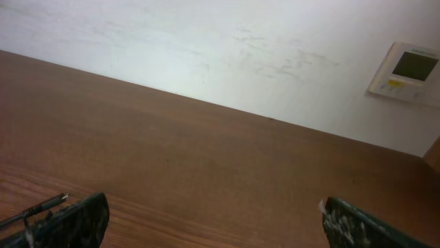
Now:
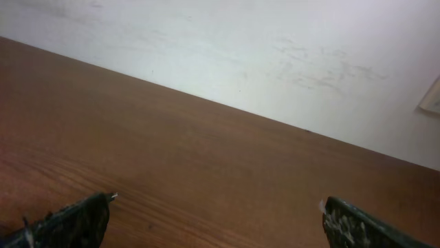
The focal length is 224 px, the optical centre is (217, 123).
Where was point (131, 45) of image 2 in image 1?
[86, 38]
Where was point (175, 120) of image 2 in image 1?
[137, 115]
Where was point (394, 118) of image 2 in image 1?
[348, 101]
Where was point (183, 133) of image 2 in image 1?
[145, 128]
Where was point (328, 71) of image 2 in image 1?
[286, 60]
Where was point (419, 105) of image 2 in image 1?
[368, 89]
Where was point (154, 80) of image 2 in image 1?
[114, 75]
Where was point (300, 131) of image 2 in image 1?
[264, 119]
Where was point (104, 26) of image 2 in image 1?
[53, 18]
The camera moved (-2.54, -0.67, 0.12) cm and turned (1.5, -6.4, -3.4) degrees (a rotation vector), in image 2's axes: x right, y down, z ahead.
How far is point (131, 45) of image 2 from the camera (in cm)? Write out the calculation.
Match in image 1: (86, 38)
Lens distortion: small
Without the rotation = (86, 38) rotated by (-1.5, 6.4, 3.4) degrees = (123, 43)
Parallax in x = 123 - 131 = -8 px, too small to triangulate
Estimated depth: about 64.3 cm
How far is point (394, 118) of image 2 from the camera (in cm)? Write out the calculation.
Match in image 1: (348, 101)
Lens distortion: small
Without the rotation = (348, 101) rotated by (-1.5, 6.4, 3.4) degrees = (385, 115)
Parallax in x = 385 - 394 = -9 px, too small to triangulate
Estimated depth: about 54.8 cm
